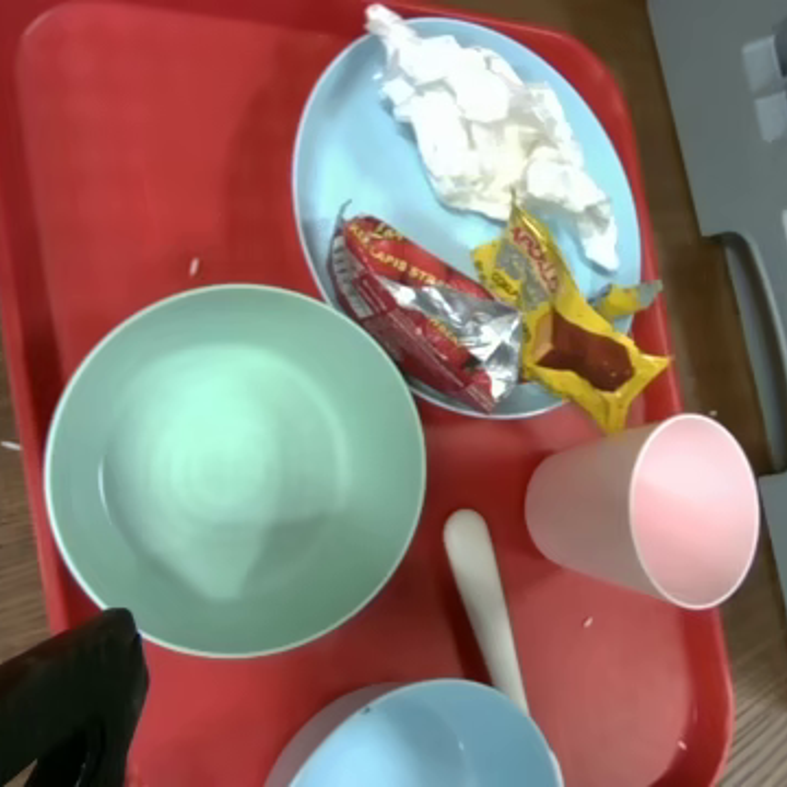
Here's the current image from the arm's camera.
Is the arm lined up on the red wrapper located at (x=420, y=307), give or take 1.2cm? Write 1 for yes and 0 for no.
0
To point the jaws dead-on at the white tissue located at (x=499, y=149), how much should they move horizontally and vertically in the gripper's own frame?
0.3cm to the right / 3.3cm up
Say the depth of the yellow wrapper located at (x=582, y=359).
30.5cm
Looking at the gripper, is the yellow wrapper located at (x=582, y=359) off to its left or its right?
Right
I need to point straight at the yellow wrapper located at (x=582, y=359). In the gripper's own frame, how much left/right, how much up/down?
3.8cm to the right / 4.8cm down
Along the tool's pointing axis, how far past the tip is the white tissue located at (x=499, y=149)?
25.3cm
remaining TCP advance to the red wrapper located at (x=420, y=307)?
17.9cm
